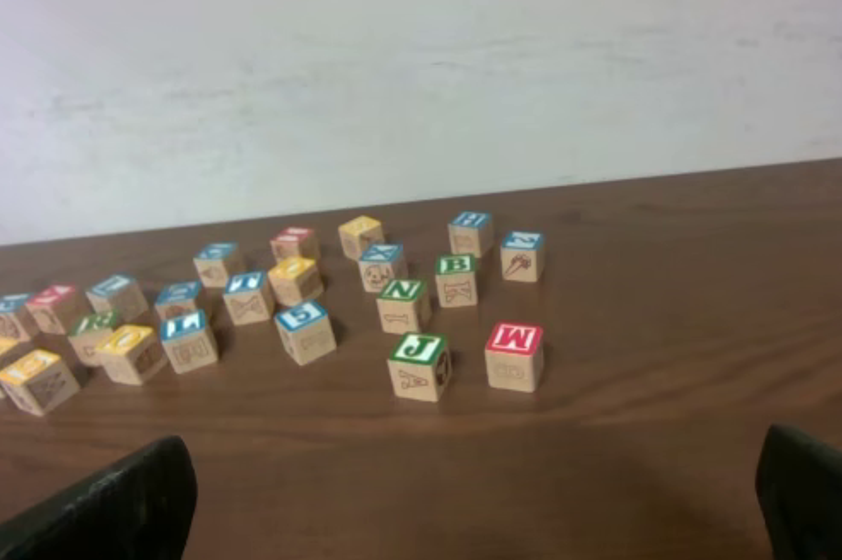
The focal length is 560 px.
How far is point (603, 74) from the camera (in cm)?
54.9
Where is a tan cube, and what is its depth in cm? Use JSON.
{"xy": [132, 352], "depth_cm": 37.9}
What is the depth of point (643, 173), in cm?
60.4
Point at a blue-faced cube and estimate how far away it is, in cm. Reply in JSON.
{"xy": [306, 333], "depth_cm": 38.0}
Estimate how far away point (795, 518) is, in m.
0.09
